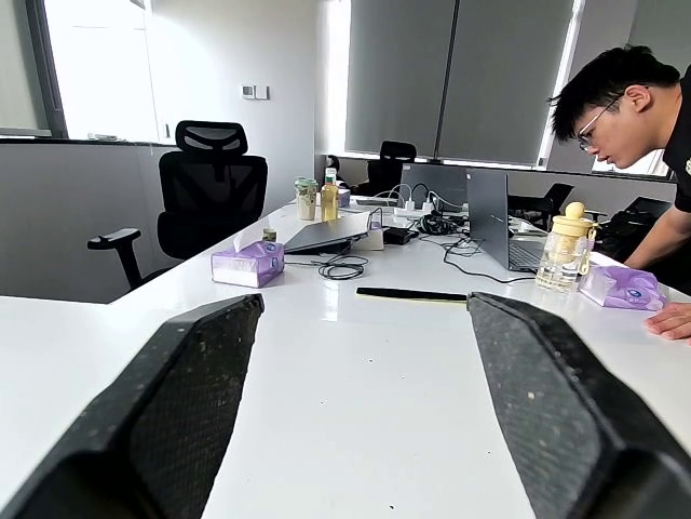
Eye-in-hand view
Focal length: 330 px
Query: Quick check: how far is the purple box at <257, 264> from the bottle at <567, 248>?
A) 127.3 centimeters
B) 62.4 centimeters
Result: B
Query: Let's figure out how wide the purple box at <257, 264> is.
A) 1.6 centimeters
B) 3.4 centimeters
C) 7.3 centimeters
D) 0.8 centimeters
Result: C
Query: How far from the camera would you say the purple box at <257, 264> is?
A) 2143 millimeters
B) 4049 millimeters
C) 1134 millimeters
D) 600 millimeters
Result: D
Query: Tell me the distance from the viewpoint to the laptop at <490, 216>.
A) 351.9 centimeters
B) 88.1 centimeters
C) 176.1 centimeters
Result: B
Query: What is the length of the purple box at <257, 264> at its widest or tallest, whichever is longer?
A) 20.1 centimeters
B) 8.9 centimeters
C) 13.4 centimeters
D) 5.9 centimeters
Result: C
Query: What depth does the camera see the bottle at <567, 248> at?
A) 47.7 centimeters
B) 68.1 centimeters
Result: B
